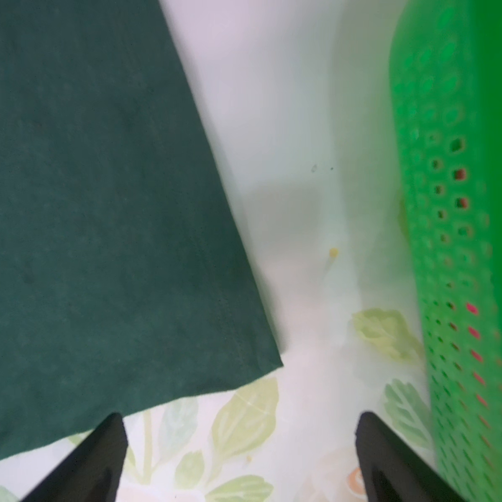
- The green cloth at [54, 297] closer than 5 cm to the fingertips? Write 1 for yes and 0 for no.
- 0
